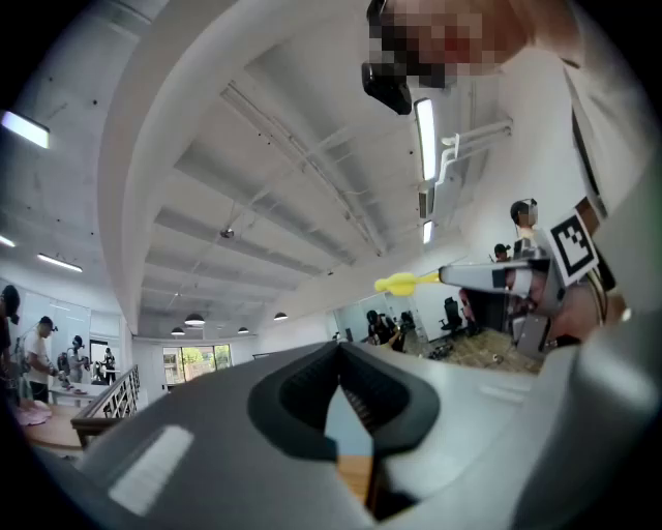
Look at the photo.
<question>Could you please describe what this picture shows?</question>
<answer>A wide-angle view from a gripper shows its dark jaws in the foreground, a yellow-tipped item held at the right, and several people in a large white room with ceiling lights.</answer>
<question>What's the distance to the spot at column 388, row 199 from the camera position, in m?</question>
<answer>3.29</answer>
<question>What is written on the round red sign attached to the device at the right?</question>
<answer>It is a square black-and-white marker, not a round red sign.</answer>
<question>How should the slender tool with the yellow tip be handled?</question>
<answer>Grip it gently but securely along its shaft and avoid pressing on or bending the tip.</answer>
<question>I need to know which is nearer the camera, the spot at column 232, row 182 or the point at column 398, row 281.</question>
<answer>point at column 398, row 281</answer>
